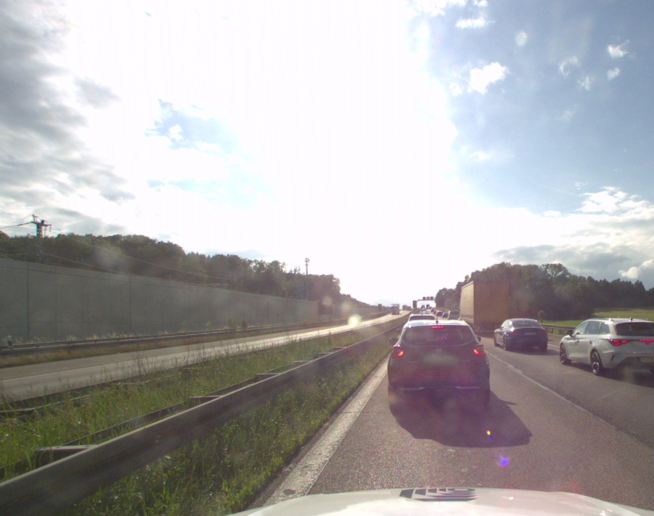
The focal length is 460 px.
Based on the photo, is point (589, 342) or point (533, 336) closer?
point (589, 342)

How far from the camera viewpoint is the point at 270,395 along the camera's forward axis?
6.44 metres

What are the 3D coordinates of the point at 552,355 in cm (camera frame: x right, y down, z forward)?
(821, 345, 1529)

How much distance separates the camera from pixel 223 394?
534 centimetres

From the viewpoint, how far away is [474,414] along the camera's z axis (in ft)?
21.7

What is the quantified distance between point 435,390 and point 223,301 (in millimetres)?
56245

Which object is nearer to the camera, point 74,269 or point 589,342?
point 589,342

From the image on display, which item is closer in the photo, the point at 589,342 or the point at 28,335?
the point at 589,342

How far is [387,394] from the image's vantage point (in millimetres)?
8706

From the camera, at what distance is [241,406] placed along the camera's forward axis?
5484mm

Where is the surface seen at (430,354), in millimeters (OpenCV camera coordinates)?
(1708, 1541, 7260)

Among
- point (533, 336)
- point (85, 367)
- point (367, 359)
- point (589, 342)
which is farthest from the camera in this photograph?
point (85, 367)

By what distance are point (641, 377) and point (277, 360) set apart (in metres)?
8.33

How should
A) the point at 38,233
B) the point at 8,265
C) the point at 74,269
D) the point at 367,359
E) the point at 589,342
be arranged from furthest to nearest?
the point at 38,233
the point at 74,269
the point at 8,265
the point at 367,359
the point at 589,342

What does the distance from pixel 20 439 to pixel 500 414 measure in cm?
553

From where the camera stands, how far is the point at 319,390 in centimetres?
829

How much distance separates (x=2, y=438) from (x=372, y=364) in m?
9.59

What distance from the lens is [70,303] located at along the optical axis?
37.2 metres

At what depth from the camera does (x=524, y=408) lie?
6.62 m

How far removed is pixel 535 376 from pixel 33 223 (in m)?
67.1

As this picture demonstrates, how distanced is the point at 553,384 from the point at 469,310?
1052 inches

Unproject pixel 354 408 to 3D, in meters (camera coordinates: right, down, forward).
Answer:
(0.48, 2.47, 7.56)

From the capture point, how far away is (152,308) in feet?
153
